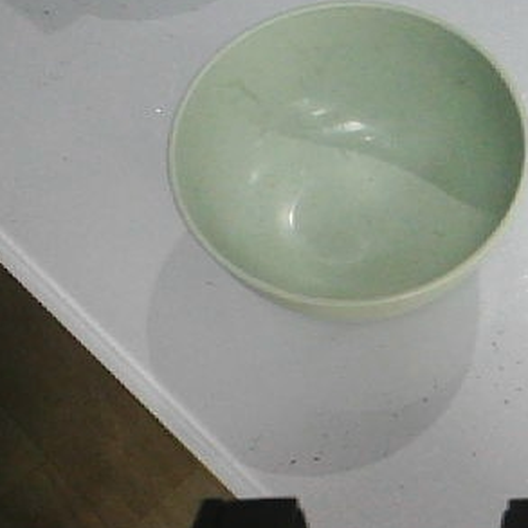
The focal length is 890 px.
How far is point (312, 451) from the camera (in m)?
0.35
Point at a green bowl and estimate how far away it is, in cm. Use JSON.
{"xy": [346, 146], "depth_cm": 38.0}
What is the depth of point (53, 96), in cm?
41.2
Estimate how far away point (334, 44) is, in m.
0.36
